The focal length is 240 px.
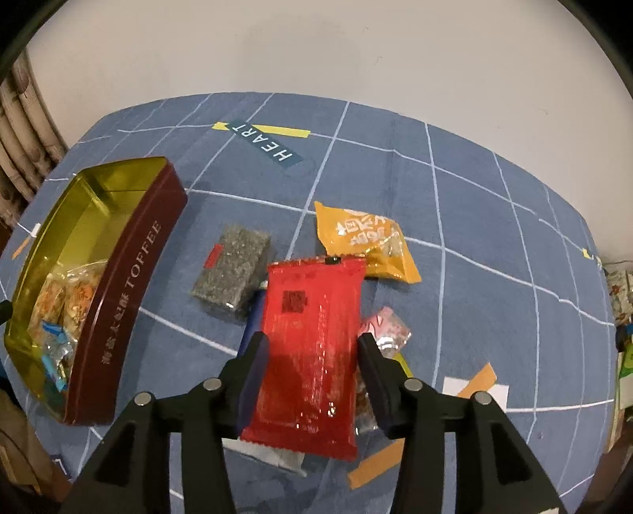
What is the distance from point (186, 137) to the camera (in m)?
0.267

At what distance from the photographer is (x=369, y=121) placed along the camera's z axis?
28.4cm

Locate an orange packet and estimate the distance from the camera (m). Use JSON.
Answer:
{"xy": [368, 237], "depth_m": 0.163}

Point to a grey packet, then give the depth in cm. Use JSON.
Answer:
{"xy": [232, 273], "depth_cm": 14.8}

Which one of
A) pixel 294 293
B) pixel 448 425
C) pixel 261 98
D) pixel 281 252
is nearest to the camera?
pixel 448 425

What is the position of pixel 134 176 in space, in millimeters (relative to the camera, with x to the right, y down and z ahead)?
(-189, -103, 192)

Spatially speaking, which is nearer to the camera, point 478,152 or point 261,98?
point 478,152

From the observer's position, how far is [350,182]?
223 millimetres

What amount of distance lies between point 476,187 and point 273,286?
0.887 feet

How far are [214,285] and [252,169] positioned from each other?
143 mm

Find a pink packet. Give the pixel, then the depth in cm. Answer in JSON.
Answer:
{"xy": [386, 328], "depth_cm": 13.0}

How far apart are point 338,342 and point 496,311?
0.157 metres

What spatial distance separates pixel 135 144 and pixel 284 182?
0.284 metres

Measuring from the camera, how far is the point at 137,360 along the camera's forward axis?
0.463 feet

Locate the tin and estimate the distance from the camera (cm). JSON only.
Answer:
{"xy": [131, 285], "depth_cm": 14.8}

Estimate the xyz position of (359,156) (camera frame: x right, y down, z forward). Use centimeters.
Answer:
(5.2, -13.0, 24.4)

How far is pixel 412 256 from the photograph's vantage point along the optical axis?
0.188 m

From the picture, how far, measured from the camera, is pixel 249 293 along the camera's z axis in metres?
0.148

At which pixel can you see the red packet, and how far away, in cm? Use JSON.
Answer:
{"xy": [313, 301], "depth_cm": 13.3}

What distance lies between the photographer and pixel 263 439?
0.337ft

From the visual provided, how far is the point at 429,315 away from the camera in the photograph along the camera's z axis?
16.5 cm

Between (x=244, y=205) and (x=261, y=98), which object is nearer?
(x=244, y=205)

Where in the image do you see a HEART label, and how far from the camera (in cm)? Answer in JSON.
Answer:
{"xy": [263, 144], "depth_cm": 25.1}
